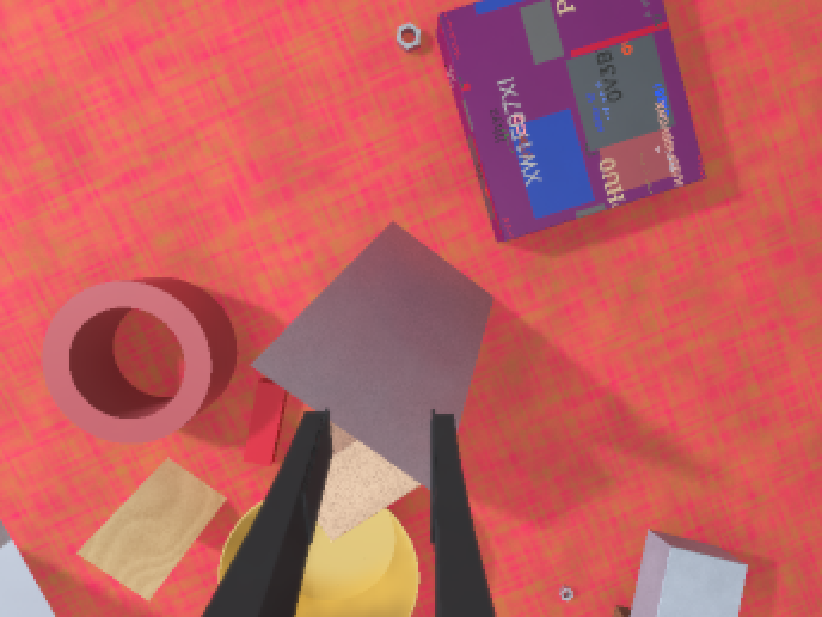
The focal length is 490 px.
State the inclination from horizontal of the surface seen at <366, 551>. 0 degrees
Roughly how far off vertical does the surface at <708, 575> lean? 80 degrees
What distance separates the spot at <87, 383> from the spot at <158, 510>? 4.1 inches
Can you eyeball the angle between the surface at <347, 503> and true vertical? 90 degrees
